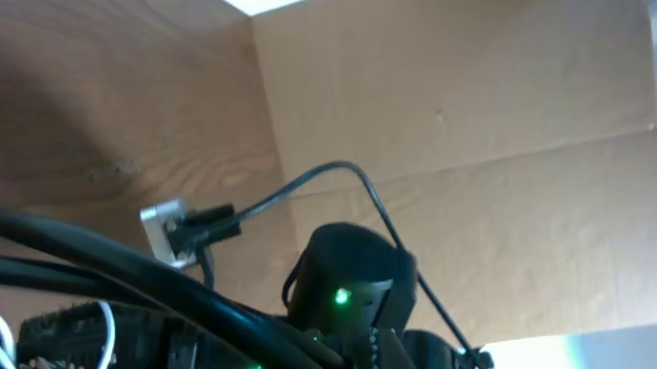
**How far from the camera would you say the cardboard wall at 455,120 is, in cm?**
87.2 cm

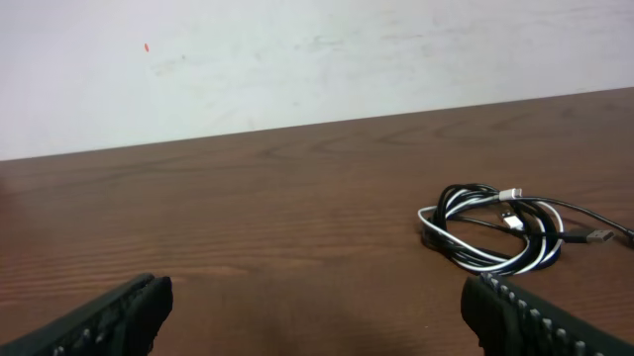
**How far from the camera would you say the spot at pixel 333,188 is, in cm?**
42.6 cm

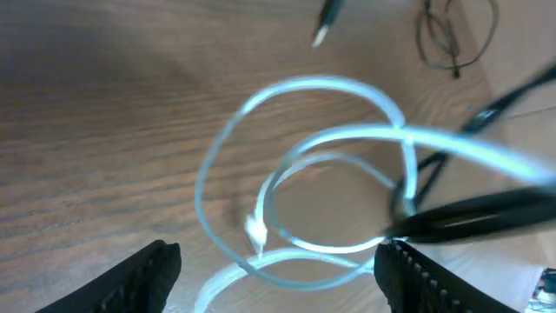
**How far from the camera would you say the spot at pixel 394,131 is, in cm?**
44.0 cm

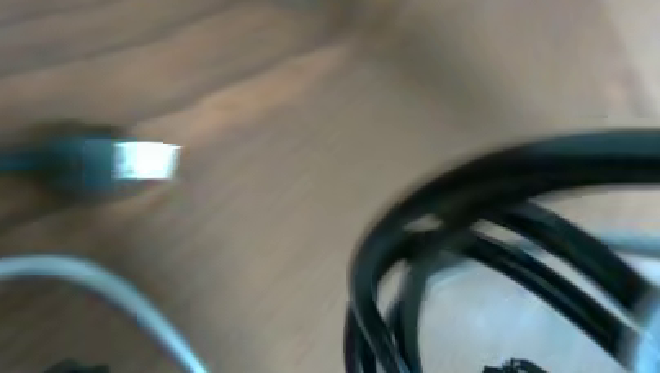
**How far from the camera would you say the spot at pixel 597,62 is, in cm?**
56.7 cm

